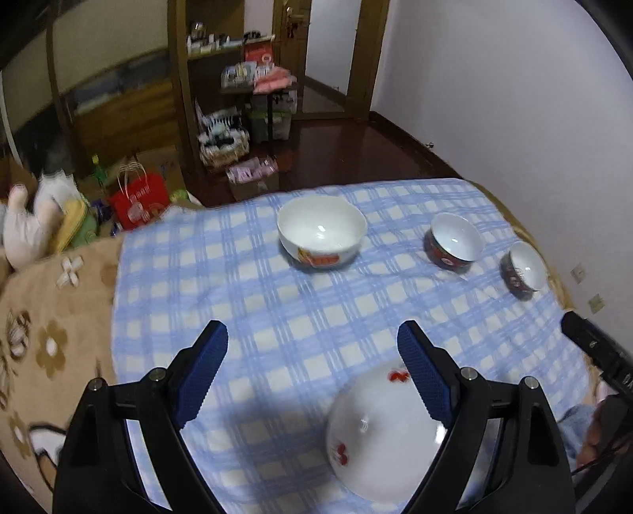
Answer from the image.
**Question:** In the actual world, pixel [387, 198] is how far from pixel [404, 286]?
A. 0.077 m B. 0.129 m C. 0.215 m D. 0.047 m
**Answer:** C. 0.215 m

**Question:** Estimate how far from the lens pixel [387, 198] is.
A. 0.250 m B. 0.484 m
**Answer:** B. 0.484 m

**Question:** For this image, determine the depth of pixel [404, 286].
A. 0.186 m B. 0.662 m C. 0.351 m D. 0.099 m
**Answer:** C. 0.351 m

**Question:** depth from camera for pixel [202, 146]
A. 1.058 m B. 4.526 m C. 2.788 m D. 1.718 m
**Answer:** A. 1.058 m

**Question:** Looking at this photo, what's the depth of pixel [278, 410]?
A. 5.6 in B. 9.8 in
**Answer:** B. 9.8 in

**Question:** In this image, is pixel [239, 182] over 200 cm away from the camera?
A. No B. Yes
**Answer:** A. No

